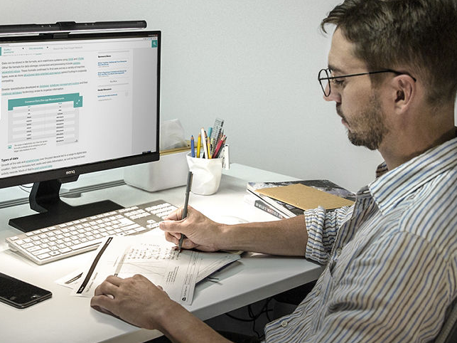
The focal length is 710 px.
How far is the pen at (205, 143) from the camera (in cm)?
199.5
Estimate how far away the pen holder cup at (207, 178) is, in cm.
200.4
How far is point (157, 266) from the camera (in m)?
1.465
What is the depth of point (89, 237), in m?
1.623
